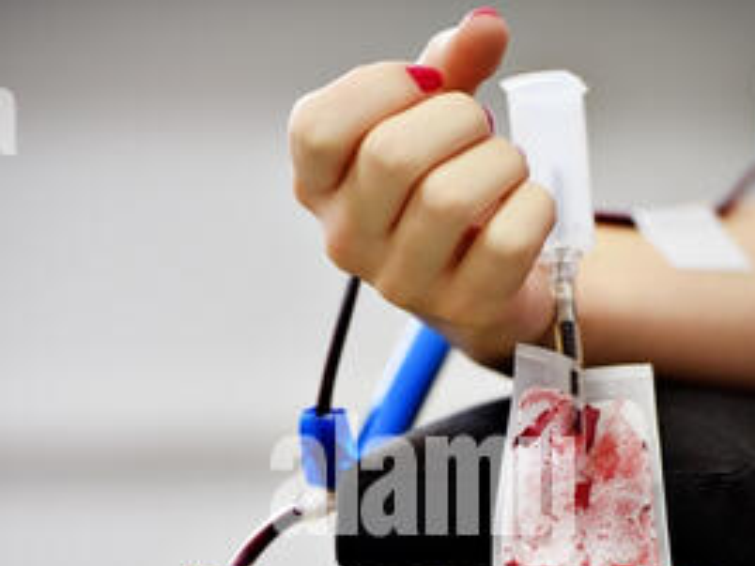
Give the depth of the plastic blood bag at (584,547) relative to the camera. (Unit: centimetres)
56.1 centimetres
How far off is the white tube connector at (556,150) from the surface at (632,246)? (Unit: centimetres)
13.7 centimetres
If I'm looking through this camera, how far away is the white tube connector at (556,150)? (Unit: centimetres)
55.3 centimetres
I want to know how far the surface at (753,530) is from the camera. (Unit: centimetres)
58.5 centimetres
Tell me the distance from the viewpoint to the surface at (632,246). (Unit: centimetres)
68.3 centimetres
Less than 100 centimetres from the camera: is that where the surface at (390,263) is? Answer yes or no.
yes
Under 40 centimetres from the camera, the surface at (700,347)? Answer yes or no.
no
